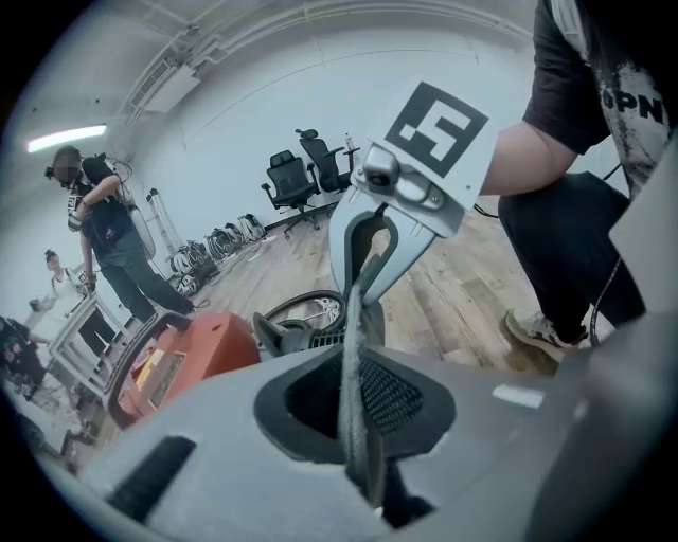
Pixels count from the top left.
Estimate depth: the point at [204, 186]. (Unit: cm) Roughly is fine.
About 208 cm.
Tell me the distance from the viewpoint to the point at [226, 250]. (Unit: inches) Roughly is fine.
About 82 in.
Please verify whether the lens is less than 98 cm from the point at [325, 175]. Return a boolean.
False
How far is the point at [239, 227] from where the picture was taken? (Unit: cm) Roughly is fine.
About 230 cm.
